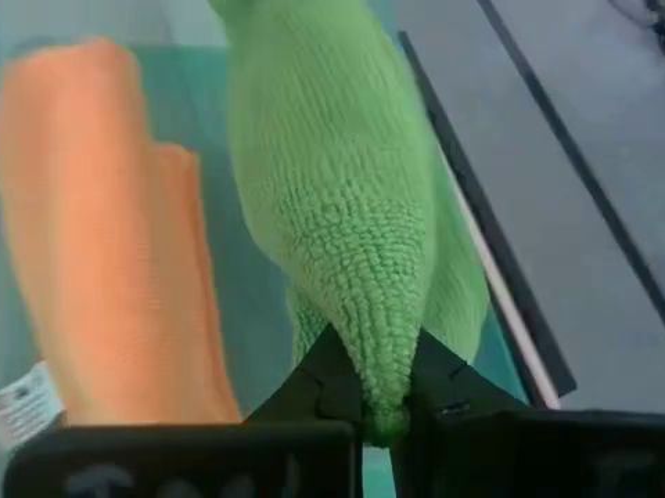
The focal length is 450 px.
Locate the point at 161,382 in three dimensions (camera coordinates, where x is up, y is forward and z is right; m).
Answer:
(-0.046, 0.152, -0.059)

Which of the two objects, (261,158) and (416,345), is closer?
(416,345)

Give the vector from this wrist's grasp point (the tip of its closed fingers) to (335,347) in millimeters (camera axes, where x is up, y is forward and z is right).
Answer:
(1, -27, -6)

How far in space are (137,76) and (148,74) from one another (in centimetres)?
5.9

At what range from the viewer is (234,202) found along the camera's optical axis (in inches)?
9.14

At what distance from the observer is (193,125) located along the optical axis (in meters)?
0.241

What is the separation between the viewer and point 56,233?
16.0cm

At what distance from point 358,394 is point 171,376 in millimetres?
110

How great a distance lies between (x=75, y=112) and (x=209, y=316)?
0.098m

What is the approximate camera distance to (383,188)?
10.2 centimetres

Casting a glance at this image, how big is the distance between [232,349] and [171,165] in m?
0.089

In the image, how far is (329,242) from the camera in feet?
0.319

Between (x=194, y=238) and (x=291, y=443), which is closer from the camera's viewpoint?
(x=291, y=443)

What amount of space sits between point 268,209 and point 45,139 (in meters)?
0.120

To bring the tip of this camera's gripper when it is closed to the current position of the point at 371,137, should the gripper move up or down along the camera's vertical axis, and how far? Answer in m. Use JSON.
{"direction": "up", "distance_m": 0.045}

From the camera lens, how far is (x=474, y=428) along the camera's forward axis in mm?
50

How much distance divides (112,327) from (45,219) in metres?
0.052

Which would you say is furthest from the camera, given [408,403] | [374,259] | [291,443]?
[374,259]

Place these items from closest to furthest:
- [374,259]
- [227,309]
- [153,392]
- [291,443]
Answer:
[291,443]
[374,259]
[153,392]
[227,309]

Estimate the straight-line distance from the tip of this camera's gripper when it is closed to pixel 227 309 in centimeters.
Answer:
11.6

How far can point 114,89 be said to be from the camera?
180 mm

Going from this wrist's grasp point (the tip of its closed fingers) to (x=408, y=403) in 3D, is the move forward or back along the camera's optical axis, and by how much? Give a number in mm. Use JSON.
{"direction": "back", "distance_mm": 39}

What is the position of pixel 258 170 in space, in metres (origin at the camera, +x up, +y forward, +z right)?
(0.020, 0.114, -0.019)

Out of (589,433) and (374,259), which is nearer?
(589,433)

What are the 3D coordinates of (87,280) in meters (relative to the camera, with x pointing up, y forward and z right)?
(-0.011, 0.154, -0.086)

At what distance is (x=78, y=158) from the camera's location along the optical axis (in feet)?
0.547

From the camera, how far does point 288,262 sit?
0.104 m
